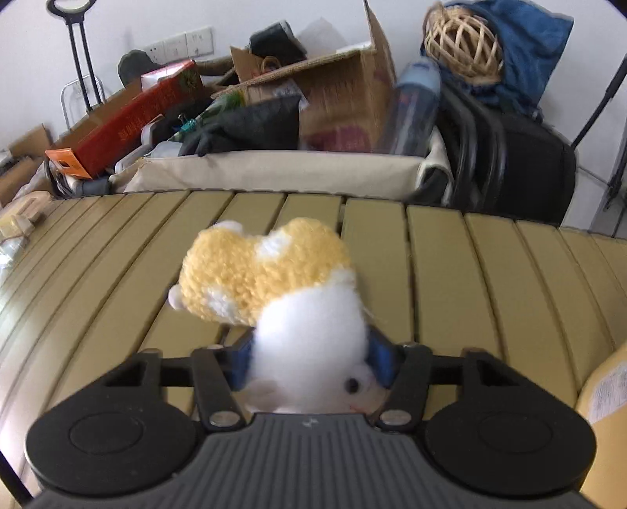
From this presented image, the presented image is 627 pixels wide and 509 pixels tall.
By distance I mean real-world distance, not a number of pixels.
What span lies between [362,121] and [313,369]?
0.372m

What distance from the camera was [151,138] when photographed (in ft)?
1.473

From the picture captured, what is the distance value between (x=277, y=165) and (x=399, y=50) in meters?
0.576

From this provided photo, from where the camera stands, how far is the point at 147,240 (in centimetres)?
26.4

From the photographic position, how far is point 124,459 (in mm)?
39

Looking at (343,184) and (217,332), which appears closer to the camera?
(217,332)

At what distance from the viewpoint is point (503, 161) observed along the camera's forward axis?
228 millimetres

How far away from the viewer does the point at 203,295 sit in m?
0.158

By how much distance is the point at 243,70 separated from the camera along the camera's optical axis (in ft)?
1.505

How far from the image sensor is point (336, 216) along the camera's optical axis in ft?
0.873

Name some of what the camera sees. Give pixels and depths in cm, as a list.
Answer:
- fluffy yellow-and-white plush toy (274,290): 14.2 cm
- beige fabric bin (274,172): 32.4 cm
- long red-orange carton (129,121): 42.5 cm
- black bag (533,168): 37.4 cm
- brown cardboard box (345,90): 36.6 cm
- woven rattan ball (463,43): 43.3 cm

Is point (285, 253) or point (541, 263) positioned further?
point (541, 263)

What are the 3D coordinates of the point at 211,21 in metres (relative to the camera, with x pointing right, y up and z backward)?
(-0.294, 0.702, -0.598)

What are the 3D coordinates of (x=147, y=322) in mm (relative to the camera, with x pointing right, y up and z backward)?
(-121, -45, -188)

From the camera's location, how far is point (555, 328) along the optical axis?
6.17 inches

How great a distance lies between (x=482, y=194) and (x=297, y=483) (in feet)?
0.965

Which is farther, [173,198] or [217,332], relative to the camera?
[173,198]

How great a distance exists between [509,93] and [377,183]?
0.459 m
